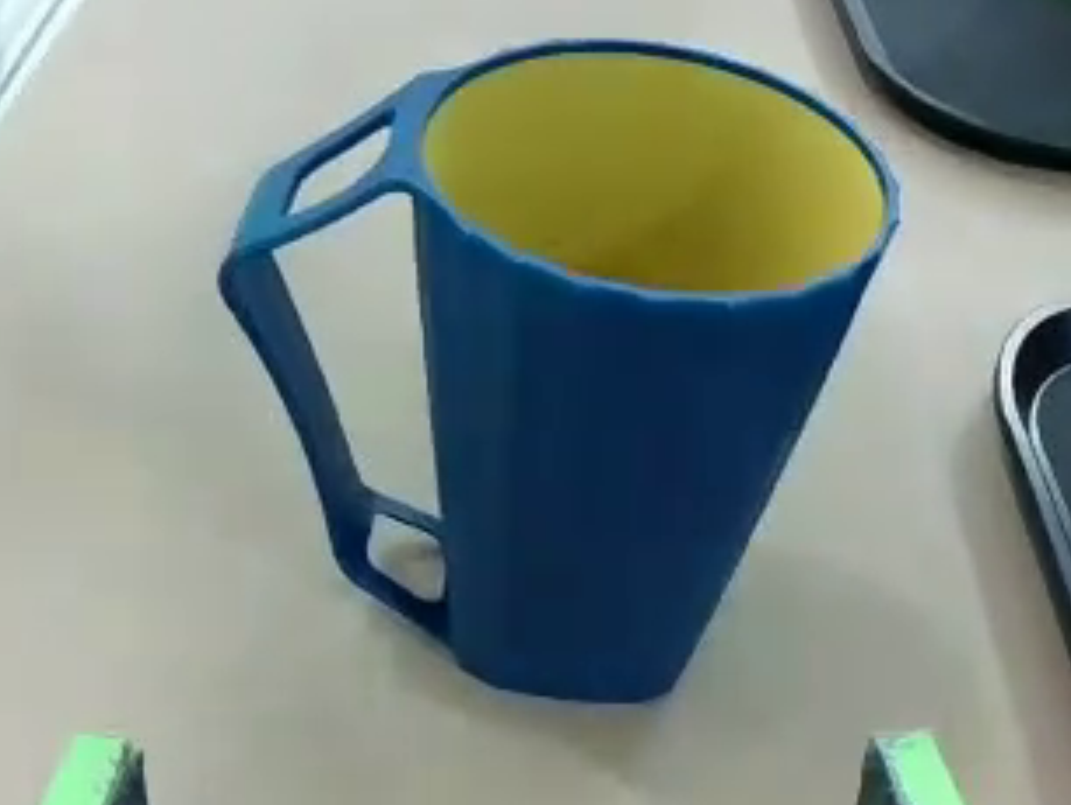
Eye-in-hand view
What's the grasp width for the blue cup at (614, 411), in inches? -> 4 inches.
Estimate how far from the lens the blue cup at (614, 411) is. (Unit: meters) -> 0.19 meters.
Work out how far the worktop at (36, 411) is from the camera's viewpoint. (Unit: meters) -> 0.31 meters.
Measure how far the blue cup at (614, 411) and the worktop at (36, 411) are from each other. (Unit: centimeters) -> 18 centimeters.
